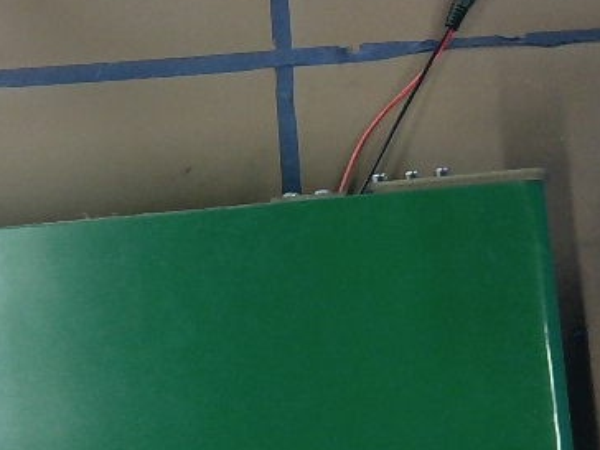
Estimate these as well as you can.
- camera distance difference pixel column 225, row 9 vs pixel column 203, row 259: 3.3 inches
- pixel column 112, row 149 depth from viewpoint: 16.3 inches
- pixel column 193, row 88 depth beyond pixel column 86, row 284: 3.2 inches
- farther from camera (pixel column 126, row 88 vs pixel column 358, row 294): pixel column 126, row 88
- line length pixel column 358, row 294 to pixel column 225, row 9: 7.1 inches
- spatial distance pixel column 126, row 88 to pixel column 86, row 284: 5.0 inches
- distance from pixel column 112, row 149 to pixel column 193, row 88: 2.2 inches
